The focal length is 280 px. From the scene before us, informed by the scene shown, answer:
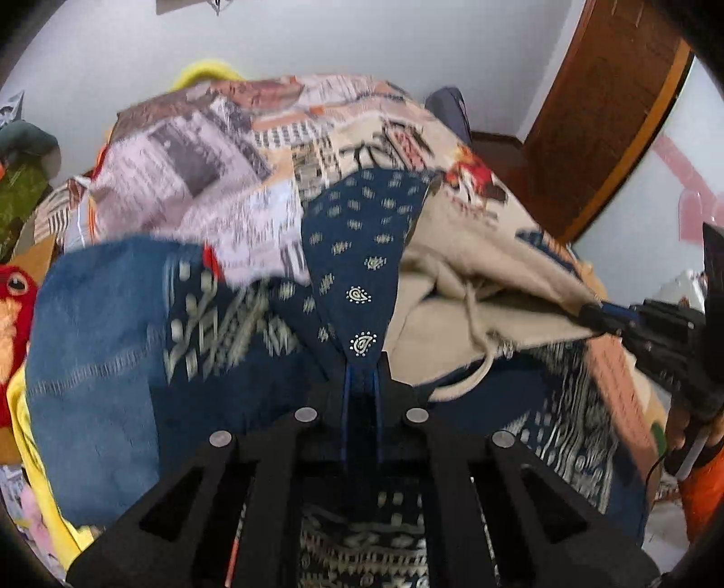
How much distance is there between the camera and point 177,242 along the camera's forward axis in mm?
191

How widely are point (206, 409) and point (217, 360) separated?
0.108 ft

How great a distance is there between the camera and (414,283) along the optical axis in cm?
16.4

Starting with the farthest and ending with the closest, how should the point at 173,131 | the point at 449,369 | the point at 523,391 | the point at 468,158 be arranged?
1. the point at 468,158
2. the point at 173,131
3. the point at 523,391
4. the point at 449,369

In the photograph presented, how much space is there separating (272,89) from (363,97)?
0.638 feet

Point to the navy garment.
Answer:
(357, 244)

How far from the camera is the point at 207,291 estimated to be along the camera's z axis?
16.5 centimetres

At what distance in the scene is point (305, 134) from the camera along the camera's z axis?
43.8cm

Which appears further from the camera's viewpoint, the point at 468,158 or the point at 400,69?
the point at 400,69

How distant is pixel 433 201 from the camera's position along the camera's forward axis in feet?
0.657

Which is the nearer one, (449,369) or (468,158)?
(449,369)

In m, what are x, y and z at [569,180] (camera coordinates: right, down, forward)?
(1.394, -0.749, 1.369)

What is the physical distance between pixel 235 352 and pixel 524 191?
1767 millimetres

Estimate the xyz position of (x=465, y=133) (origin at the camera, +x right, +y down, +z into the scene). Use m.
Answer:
(0.554, -0.848, 1.238)

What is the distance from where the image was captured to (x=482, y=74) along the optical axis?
1158 mm

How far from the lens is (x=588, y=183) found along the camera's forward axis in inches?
48.42

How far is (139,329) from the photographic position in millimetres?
161

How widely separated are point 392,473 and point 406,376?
7.3 centimetres
